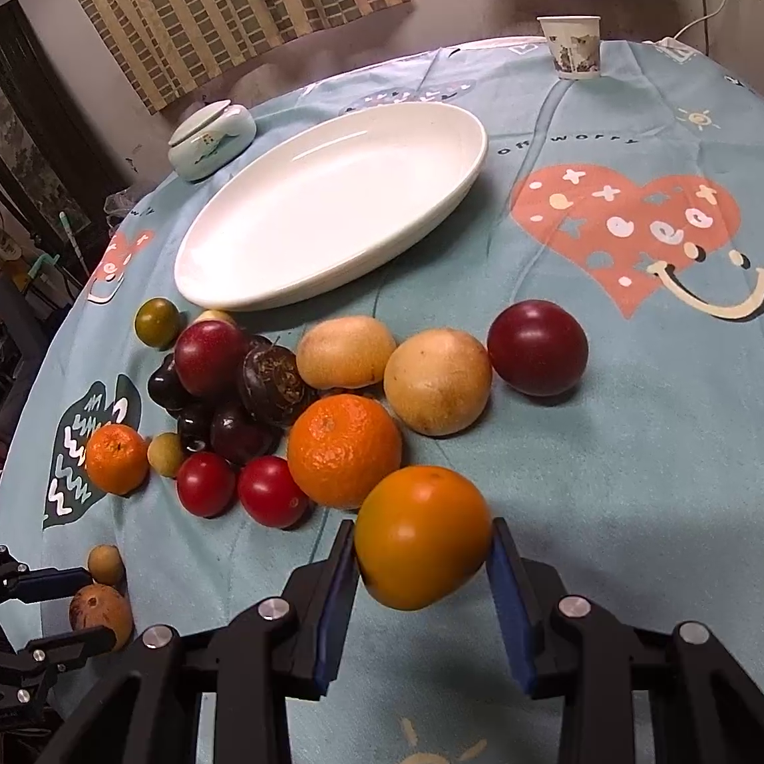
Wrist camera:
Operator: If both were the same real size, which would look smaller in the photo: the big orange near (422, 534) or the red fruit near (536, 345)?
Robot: The red fruit.
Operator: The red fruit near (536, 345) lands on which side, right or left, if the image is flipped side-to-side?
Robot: Left.
